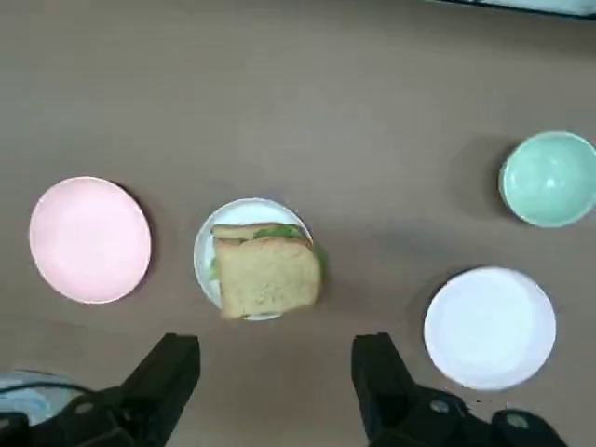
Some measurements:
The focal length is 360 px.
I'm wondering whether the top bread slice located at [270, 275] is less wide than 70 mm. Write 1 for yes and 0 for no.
0
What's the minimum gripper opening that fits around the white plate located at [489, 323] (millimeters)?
189
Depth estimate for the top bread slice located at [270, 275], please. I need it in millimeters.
498
